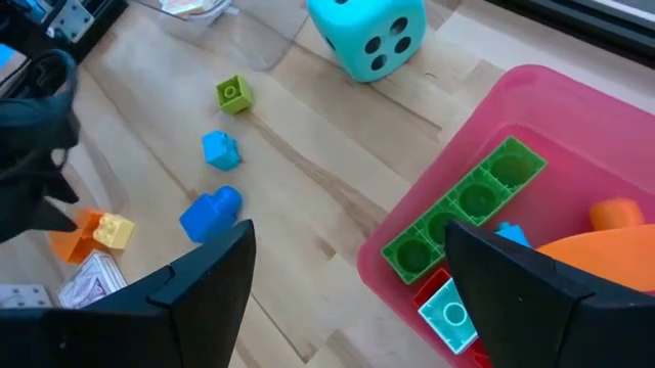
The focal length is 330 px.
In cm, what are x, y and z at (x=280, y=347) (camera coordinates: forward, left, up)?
(29.1, 3.9, -14.5)

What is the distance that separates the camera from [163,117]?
424 mm

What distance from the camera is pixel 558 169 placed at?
0.255 metres

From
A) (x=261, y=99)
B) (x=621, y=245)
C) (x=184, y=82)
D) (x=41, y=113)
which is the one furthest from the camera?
(x=184, y=82)

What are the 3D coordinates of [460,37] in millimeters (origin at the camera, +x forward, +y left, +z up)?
(315, -128, 138)

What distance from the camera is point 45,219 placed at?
1.054ft

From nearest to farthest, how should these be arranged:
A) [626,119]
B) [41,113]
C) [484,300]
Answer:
[484,300]
[626,119]
[41,113]

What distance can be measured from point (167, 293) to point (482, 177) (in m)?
0.229

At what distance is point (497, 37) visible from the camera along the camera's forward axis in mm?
302

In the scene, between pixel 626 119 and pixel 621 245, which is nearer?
pixel 621 245

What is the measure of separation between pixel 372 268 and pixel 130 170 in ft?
1.078

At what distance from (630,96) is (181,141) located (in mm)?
435

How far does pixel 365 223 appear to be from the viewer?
0.296 meters

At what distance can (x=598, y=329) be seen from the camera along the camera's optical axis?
2.13 inches

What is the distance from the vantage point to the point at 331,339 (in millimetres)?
278

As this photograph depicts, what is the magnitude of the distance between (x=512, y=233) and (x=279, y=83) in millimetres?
275

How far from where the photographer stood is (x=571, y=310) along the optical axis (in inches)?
2.31

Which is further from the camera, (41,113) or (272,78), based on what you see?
(272,78)

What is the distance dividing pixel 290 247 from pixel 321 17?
0.206 metres

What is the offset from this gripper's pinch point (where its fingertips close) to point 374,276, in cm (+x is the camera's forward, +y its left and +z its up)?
(17.2, -3.0, -6.1)

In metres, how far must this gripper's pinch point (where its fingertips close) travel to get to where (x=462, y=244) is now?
0.032

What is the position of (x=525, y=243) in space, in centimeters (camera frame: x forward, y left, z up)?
(21.9, -13.3, -4.1)

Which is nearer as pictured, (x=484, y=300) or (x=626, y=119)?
(x=484, y=300)

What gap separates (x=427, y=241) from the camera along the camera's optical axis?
236mm

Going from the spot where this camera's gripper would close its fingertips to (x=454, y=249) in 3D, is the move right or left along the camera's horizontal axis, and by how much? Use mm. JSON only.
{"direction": "right", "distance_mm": 28}

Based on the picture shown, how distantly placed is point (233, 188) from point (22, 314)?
0.307 m

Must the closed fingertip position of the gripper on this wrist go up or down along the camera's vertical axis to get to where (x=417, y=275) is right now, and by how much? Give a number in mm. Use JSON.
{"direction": "down", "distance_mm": 47}
